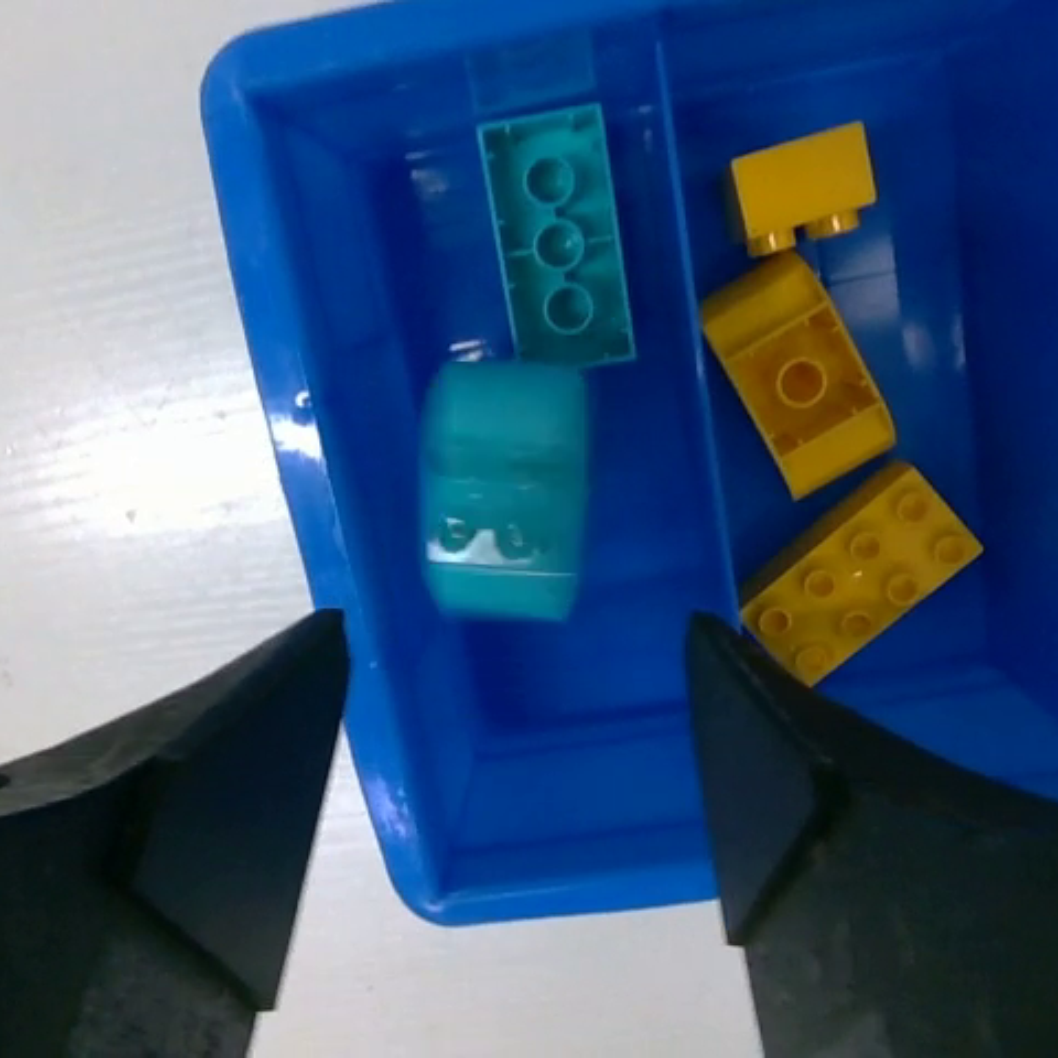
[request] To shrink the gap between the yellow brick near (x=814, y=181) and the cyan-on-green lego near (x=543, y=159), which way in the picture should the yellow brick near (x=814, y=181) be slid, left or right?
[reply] left
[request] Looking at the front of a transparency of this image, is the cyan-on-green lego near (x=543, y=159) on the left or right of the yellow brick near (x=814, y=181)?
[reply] left
